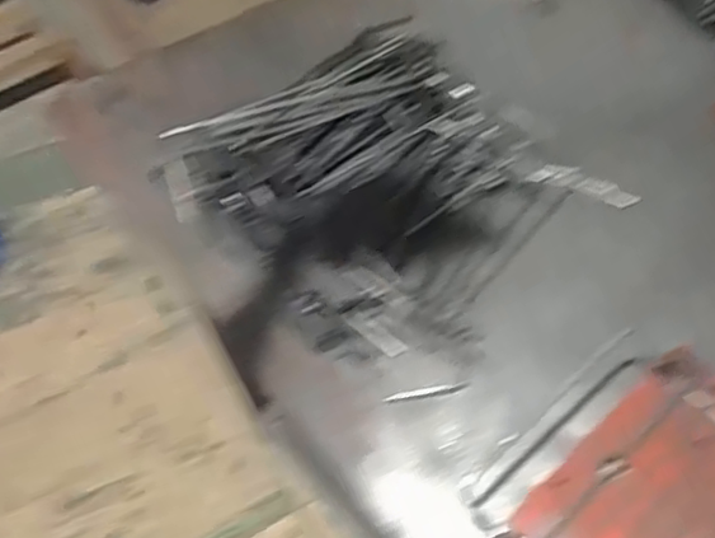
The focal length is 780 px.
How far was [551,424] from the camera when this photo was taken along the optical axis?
21.69 inches

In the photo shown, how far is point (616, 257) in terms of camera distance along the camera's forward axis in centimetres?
64.3

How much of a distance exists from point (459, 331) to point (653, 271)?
177 mm

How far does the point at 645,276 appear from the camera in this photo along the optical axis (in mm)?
628

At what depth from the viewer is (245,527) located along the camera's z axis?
130.5cm

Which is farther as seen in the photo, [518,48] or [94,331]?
[94,331]

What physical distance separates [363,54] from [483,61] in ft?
0.499

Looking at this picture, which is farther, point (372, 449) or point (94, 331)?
point (94, 331)

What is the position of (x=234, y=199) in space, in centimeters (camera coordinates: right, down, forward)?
(-9.3, -5.3, 67.0)

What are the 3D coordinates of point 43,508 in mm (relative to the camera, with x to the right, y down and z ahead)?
(-502, 397, 1365)

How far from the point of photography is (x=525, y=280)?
63.6 centimetres

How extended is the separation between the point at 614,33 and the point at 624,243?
0.937ft

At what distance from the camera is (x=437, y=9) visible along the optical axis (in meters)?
0.914

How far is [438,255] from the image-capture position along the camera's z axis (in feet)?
2.172

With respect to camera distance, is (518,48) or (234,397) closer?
(518,48)

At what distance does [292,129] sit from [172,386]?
35.49 inches

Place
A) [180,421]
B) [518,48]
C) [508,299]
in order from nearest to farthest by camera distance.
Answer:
1. [508,299]
2. [518,48]
3. [180,421]

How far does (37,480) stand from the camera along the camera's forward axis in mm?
1452

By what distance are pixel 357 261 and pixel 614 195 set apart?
0.772ft

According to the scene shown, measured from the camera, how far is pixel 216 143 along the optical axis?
0.728m

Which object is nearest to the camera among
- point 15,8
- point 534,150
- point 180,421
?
point 534,150

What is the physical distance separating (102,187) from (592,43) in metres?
1.254

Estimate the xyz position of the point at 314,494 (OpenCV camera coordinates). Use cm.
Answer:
(-7.0, 37.9, 131.5)
